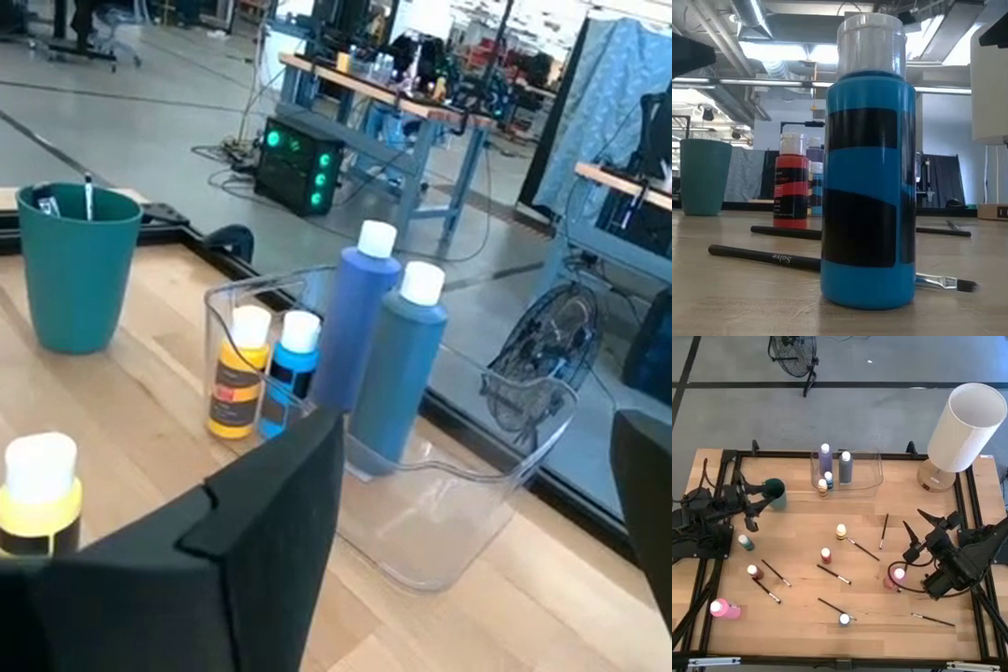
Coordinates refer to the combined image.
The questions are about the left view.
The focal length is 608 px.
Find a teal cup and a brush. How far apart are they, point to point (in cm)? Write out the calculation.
Teal cup: at (79, 262), depth ≈ 45.6 cm
Brush: at (89, 193), depth ≈ 50.1 cm
Difference across the image ≈ 6.5 cm
Depth difference = 50.1 − 45.6 = 4.5 cm
Straight-line distance = √(difference across the image² + depth difference²) = √(6.5² + 4.5²) = 7.9 cm
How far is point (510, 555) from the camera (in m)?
0.44
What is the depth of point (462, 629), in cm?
36.7
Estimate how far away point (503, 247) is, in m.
4.24
